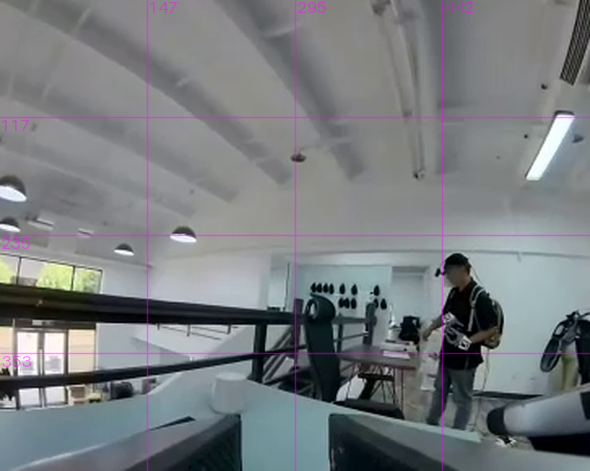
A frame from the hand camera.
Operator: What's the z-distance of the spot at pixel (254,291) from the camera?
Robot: I'd say 16.9 ft.
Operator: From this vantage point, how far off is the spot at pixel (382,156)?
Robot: 13.8 ft or so.
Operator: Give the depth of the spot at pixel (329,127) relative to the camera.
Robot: Roughly 12.4 ft from the viewpoint.
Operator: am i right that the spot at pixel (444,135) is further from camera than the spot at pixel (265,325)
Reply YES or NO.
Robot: YES
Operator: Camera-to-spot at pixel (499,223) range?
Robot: Roughly 11.3 ft.
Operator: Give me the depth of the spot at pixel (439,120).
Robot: Maybe 10.0 ft.
